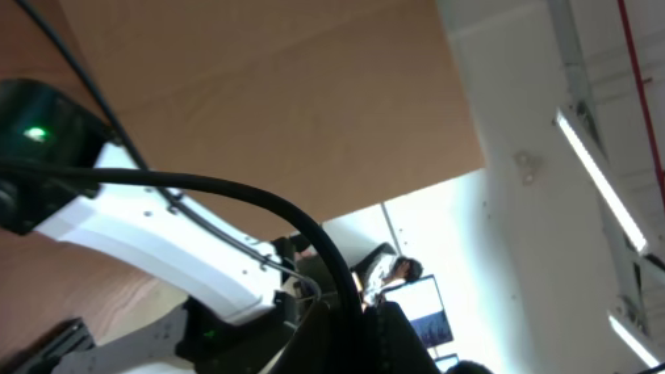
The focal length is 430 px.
Operator: Work out which of pixel (343, 204) and pixel (440, 316) is closer to the camera.
Robot: pixel (343, 204)
Operator: Is pixel (528, 298) nearer to the camera than pixel (628, 189), or the other way round?
Robot: pixel (628, 189)
Operator: Could you estimate how far pixel (618, 62) is from the camera?
Robot: approximately 2.77 meters
Operator: I'd like the distance from the camera to pixel (405, 202).
Robot: approximately 3.72 meters
